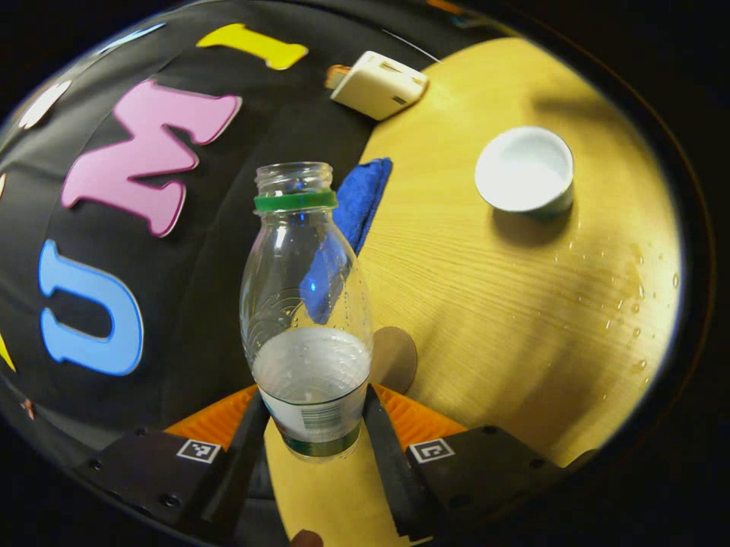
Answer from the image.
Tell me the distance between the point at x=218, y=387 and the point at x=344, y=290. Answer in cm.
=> 60.3
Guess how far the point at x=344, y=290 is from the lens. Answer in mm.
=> 96
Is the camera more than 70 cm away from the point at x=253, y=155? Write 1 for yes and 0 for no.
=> 0
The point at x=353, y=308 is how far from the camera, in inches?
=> 3.9
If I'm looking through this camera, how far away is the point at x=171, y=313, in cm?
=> 37.6
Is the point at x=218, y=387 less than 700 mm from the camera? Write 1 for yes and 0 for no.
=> 1
